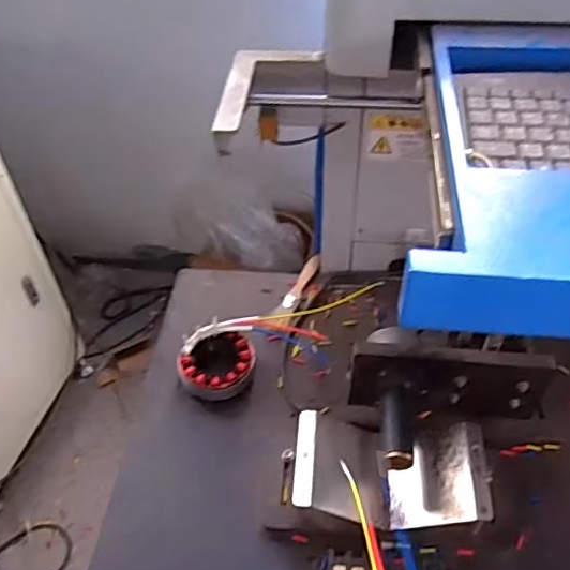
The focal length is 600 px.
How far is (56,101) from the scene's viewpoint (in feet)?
5.866

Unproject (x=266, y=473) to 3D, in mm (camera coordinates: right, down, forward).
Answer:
(-20, 200, 632)

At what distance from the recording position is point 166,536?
1.913ft

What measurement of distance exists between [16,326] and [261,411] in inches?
35.39

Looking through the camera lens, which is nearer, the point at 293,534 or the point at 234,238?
the point at 293,534

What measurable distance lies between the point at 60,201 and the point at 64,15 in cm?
58.1

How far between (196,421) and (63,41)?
1410 mm

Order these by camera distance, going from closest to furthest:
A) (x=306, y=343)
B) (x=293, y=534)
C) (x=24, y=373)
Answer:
(x=293, y=534) → (x=306, y=343) → (x=24, y=373)

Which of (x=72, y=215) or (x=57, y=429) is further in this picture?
(x=72, y=215)

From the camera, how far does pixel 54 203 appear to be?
1969mm

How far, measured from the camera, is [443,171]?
402mm

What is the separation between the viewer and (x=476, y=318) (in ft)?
1.164

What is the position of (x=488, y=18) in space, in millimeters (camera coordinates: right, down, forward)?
(171, -224, 514)

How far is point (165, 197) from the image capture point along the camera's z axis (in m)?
2.047

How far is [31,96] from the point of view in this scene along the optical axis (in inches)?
68.63

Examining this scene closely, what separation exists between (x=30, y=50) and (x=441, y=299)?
1668mm

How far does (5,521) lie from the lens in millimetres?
1411

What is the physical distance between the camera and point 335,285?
822 millimetres

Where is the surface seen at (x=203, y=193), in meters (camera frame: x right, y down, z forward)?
(-0.208, -0.230, 1.527)

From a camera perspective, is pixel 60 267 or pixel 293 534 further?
pixel 60 267

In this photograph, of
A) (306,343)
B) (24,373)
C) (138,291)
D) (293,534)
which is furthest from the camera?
(138,291)

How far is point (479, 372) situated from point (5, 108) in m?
1.626

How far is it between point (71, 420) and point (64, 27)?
107.5cm
